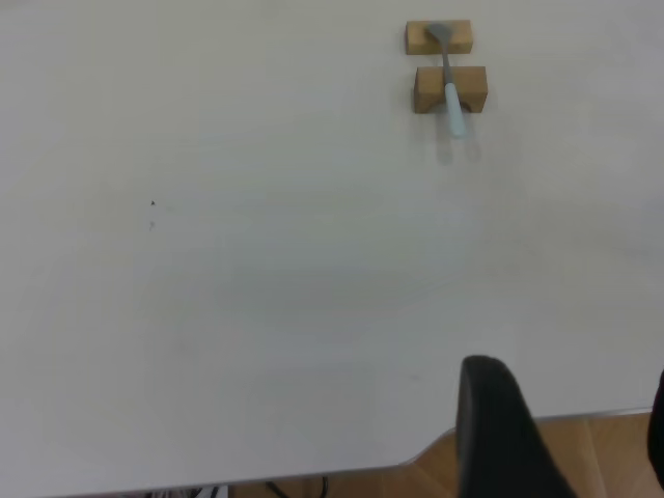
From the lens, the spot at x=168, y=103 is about 0.60 metres away.
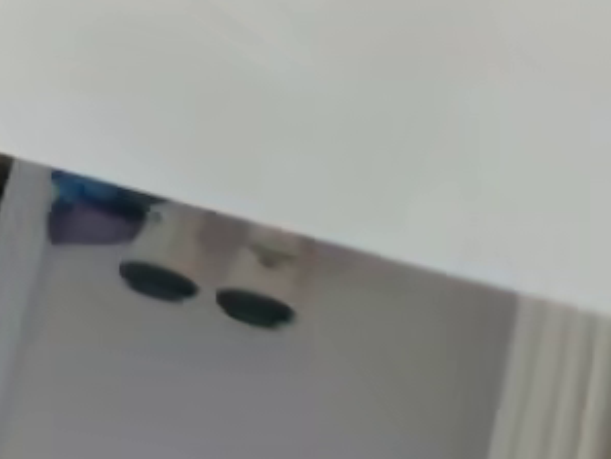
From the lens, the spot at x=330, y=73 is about 0.39 metres away.
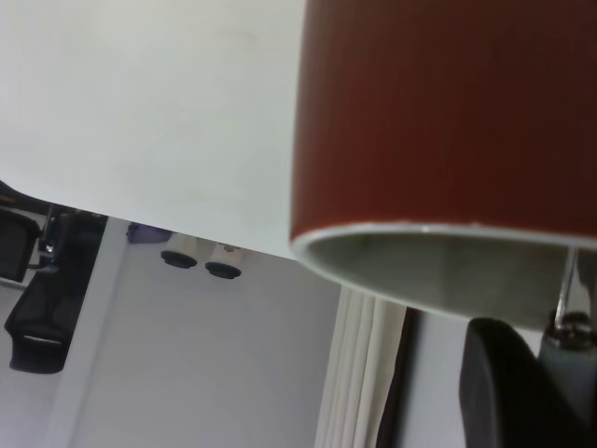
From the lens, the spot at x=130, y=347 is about 1.47 metres away.
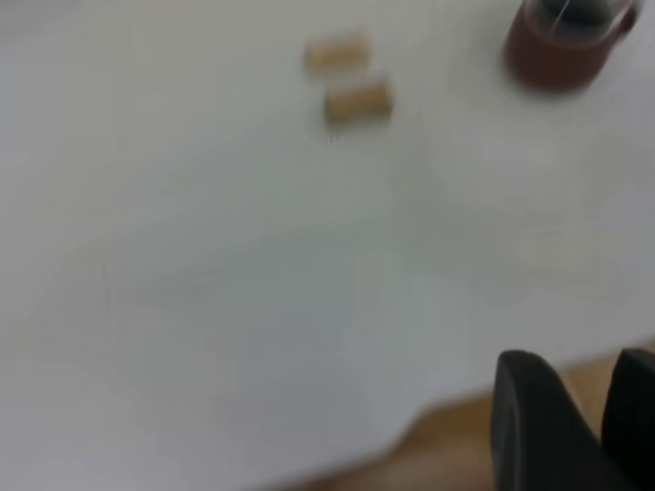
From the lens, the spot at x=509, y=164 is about 0.58 metres away.
